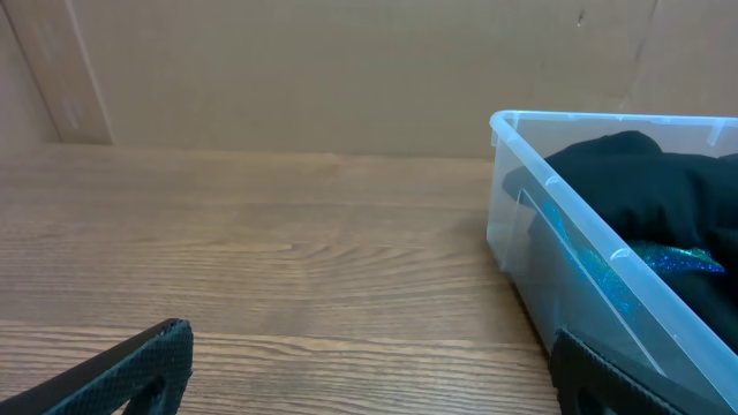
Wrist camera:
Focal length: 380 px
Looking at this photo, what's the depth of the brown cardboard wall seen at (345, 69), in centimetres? 55.8 cm
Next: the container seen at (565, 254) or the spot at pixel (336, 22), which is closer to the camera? the container seen at (565, 254)
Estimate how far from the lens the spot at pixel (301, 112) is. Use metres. 0.590 m
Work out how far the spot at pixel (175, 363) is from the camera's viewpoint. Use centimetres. 8.9 cm
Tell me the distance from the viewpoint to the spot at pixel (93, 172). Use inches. 21.1 in
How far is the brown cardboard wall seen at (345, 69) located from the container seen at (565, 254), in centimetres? 42.3 cm
